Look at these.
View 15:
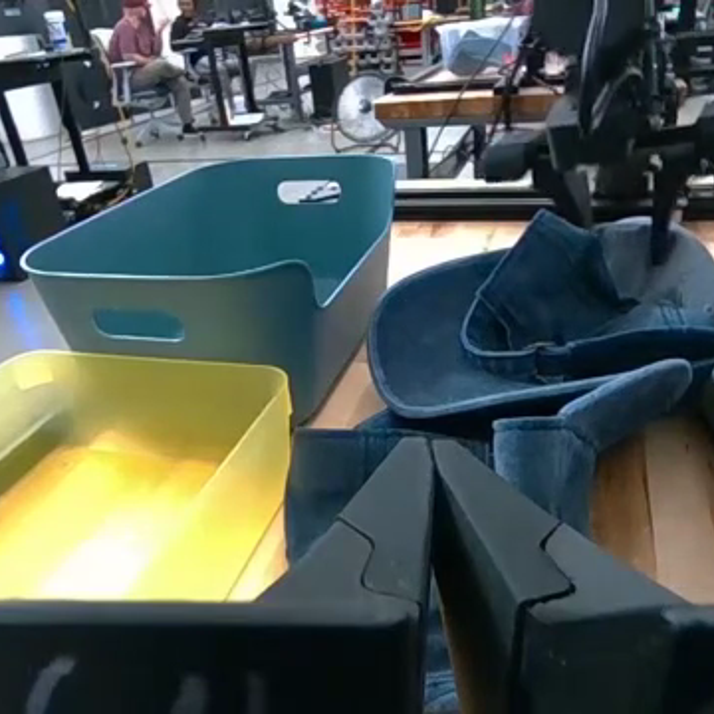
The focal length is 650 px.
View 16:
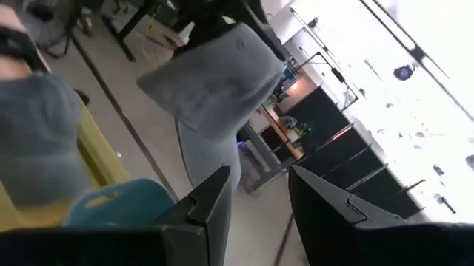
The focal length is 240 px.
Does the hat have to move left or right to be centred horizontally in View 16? right
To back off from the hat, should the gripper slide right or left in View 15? left
